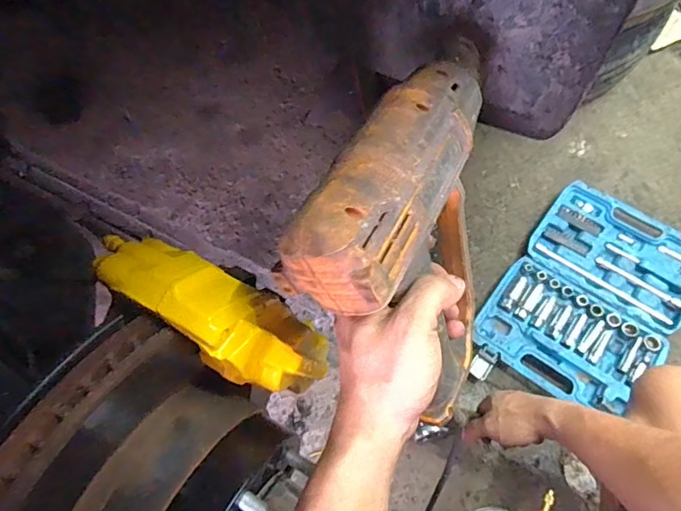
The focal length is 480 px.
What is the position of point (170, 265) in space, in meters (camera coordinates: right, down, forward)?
(-0.114, 0.007, 0.324)

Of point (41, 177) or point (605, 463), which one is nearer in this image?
point (605, 463)

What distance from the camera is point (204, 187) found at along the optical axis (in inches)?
40.58

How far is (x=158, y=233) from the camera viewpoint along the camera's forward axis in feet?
3.219

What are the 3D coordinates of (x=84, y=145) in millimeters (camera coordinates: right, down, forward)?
(-593, -254, 1119)

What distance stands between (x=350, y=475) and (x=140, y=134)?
1045 millimetres

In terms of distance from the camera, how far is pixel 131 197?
1.033 m

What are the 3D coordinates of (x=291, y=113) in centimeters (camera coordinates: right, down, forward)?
(-11.0, -31.9, 108.5)

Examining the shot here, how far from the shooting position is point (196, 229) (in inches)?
38.61

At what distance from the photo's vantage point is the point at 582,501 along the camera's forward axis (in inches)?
28.62

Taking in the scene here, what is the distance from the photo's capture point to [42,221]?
1.591ft

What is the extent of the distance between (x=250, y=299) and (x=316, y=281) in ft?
0.277

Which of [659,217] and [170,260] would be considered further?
[659,217]

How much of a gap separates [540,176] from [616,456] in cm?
62.8

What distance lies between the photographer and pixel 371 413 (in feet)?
0.922

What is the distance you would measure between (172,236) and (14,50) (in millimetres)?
574

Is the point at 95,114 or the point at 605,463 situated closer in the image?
the point at 605,463

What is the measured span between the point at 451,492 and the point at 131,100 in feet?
3.523

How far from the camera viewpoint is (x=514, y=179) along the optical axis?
0.977 metres

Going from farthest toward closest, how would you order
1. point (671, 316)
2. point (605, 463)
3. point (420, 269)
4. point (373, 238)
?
point (671, 316) → point (605, 463) → point (420, 269) → point (373, 238)

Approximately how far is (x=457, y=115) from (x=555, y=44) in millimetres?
168

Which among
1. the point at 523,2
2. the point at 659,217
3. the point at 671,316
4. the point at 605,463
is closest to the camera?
the point at 523,2

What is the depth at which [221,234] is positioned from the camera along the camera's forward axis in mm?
970
